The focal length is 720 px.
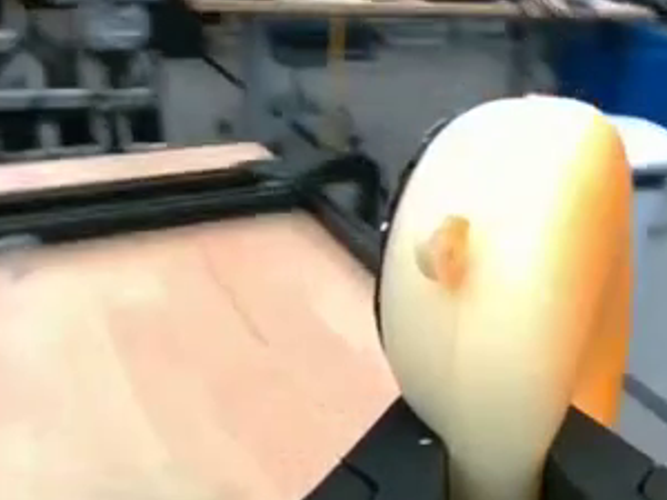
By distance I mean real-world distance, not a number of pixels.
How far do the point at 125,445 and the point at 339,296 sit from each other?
0.681ft

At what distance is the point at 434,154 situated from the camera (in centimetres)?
9.6

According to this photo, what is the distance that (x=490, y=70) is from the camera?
4772 mm

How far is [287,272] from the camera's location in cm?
59.1

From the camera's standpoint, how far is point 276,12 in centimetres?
217.8

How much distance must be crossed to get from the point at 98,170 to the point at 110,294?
21.1 cm

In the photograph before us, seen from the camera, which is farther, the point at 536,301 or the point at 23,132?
the point at 23,132

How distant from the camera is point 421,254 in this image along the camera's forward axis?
8.5 cm

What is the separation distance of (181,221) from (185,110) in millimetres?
2780

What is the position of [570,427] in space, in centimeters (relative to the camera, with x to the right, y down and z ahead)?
(2.8, 2.1, 8.1)

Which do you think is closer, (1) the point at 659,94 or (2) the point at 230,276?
(2) the point at 230,276

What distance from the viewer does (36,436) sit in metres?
0.410

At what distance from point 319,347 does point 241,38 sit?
228.5 centimetres

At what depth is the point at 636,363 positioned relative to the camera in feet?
6.414

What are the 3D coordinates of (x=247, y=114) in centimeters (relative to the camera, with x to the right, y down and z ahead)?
(-31.0, -50.2, 274.3)

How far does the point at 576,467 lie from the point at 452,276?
2.5cm

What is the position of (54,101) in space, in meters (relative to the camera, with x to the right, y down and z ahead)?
(-0.768, -0.411, 2.092)

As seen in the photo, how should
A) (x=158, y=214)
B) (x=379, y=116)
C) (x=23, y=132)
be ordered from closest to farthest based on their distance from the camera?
(x=158, y=214)
(x=23, y=132)
(x=379, y=116)

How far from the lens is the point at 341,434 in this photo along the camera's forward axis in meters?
0.421

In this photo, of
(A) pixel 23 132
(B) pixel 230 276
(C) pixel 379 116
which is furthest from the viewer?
(C) pixel 379 116

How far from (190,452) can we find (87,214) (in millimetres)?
283

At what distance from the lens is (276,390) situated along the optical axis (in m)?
0.456
